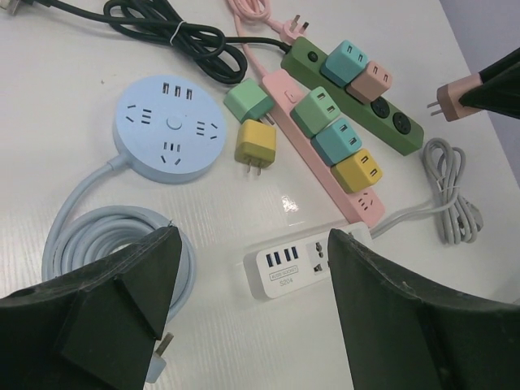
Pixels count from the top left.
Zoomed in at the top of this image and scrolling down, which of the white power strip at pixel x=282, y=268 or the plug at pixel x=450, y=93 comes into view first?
the plug
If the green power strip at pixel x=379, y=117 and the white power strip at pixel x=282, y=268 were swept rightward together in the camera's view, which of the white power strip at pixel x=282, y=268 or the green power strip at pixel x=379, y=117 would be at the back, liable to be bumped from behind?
the white power strip
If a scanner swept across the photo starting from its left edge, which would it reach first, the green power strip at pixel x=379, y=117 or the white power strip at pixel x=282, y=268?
the white power strip
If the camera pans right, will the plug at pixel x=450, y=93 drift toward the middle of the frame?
yes
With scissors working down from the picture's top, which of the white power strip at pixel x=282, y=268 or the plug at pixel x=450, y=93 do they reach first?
the plug
